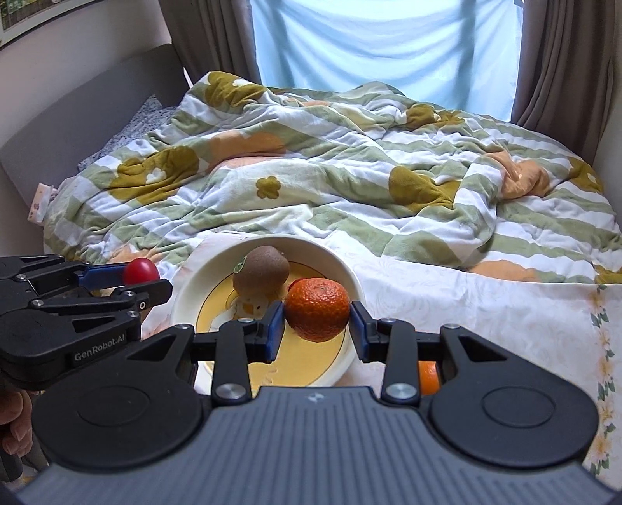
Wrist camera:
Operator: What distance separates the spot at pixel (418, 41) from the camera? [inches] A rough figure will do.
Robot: 40 inches
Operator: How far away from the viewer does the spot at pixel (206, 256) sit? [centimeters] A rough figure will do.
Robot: 35 centimeters
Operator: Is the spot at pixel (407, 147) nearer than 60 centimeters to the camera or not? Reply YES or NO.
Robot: NO
